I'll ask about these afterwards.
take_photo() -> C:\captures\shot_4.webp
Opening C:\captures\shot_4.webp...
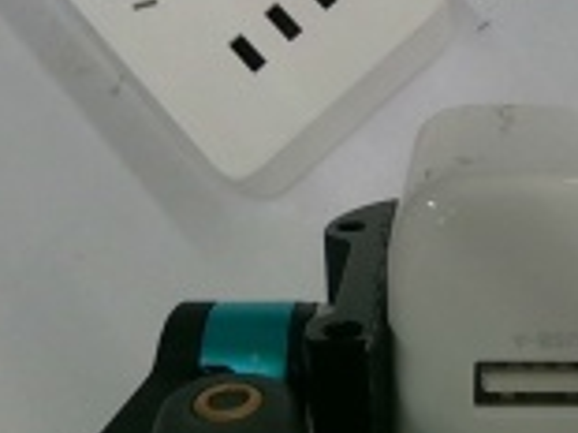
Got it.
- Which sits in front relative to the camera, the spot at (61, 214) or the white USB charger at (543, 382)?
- The white USB charger at (543, 382)
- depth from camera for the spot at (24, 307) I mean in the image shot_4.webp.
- About 27.9 centimeters
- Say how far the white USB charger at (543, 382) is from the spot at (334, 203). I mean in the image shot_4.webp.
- About 18.2 centimeters
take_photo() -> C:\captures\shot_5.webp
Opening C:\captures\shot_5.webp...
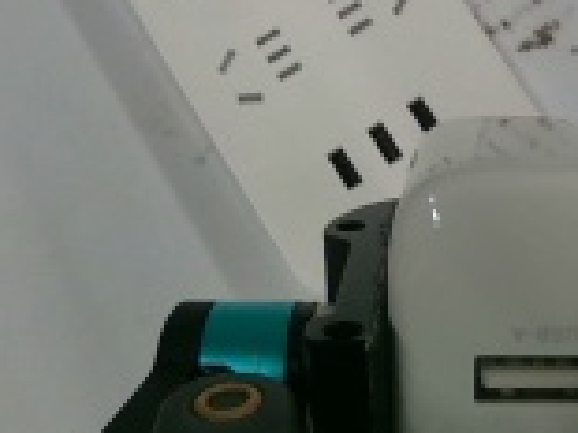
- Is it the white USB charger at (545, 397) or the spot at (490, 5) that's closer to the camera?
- The white USB charger at (545, 397)
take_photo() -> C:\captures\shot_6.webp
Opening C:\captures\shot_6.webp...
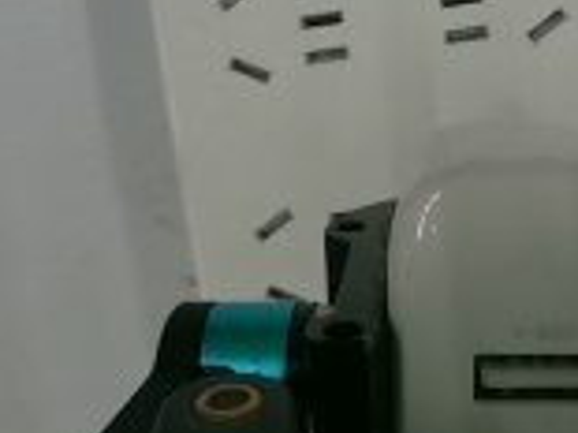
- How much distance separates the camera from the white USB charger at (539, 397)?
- About 8.0 centimeters
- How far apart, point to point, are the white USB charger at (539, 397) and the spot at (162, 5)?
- About 10.3 centimeters
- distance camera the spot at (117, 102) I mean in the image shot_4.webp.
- About 28.3 centimeters
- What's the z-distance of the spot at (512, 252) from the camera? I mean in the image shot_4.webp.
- About 7.6 centimeters
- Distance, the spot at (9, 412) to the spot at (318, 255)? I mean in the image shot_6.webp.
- About 9.3 centimeters
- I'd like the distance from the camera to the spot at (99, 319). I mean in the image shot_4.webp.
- About 27.2 centimeters
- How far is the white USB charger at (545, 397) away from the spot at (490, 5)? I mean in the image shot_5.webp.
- About 21.1 centimeters
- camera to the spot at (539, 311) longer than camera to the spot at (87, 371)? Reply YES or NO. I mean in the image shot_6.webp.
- NO
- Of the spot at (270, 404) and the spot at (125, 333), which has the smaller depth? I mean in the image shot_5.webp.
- The spot at (270, 404)
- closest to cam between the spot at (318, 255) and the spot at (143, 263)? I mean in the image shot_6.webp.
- The spot at (318, 255)
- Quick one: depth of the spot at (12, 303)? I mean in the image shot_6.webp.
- About 19.6 centimeters
